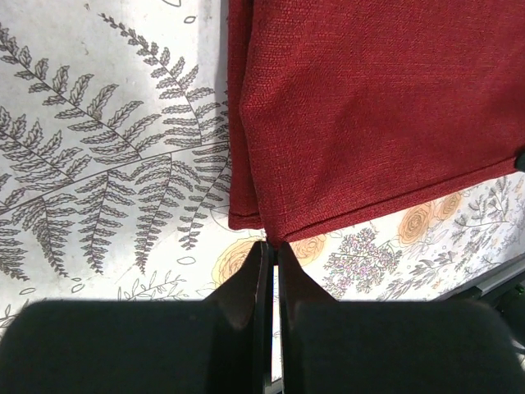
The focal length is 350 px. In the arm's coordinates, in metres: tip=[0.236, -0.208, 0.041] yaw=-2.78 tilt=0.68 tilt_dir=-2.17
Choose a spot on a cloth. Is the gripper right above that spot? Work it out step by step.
Cloth: pixel (386, 112)
Where the gripper would land: (245, 219)
Gap right in the image: about 0.086 m
Gap up in the image: about 0.039 m
Image right, in the arm's axes = (cos(yaw), sin(yaw)) = (cos(-2.78), sin(-2.78)) = (-0.935, -0.354)
Image up, in the arm's axes = (-sin(yaw), cos(yaw)) = (0.354, -0.935)
Move = gap right * image right + gap up * image up = 0.086 * (-0.935, -0.354) + 0.039 * (0.354, -0.935) = (-0.067, -0.067) m
Target = tip + move = (0.236, -0.208) + (-0.067, -0.067) = (0.169, -0.275) m
Distance to move = sqrt((-0.067)^2 + (-0.067)^2) = 0.095 m
Lined up (within 0.02 m)? 0.095 >= 0.02, so no
